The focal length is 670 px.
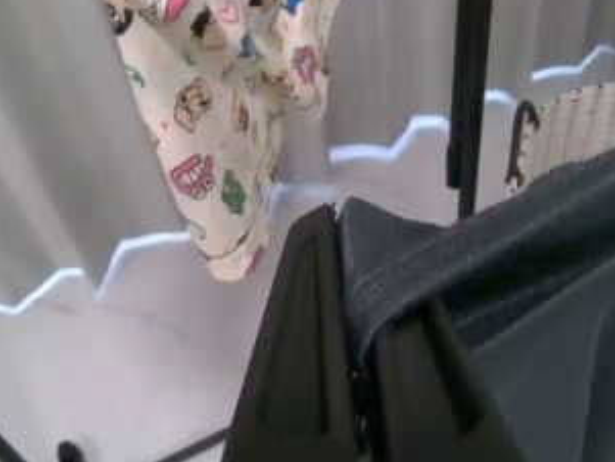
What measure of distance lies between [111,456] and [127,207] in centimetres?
55.2

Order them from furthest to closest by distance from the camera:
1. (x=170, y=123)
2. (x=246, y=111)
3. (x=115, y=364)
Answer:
(x=115, y=364), (x=246, y=111), (x=170, y=123)

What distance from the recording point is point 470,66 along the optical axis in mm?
810

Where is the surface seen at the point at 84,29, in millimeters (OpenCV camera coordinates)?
(-400, -360, 1183)

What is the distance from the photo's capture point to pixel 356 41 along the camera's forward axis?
4.810ft

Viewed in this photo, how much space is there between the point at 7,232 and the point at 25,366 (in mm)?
284

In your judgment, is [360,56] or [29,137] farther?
[360,56]

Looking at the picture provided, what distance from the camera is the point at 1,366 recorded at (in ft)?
4.427

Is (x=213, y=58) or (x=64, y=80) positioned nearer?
(x=213, y=58)

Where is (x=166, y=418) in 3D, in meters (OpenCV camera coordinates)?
(-0.263, 0.349, 1.222)

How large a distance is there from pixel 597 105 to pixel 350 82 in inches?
23.86

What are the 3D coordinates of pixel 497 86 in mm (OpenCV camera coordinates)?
(499, -379, 1782)

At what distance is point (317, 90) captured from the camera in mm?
803

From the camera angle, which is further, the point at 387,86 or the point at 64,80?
the point at 387,86

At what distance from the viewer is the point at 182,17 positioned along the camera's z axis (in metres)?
0.496

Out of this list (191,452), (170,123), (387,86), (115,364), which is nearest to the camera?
(170,123)

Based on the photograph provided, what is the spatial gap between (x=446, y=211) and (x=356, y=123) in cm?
31.2

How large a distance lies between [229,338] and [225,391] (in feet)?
0.411

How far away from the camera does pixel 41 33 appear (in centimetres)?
116.1

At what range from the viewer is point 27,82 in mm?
1200

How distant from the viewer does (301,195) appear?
1.607 meters

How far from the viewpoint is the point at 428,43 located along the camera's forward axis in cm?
158.2

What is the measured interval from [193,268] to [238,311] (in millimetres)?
171
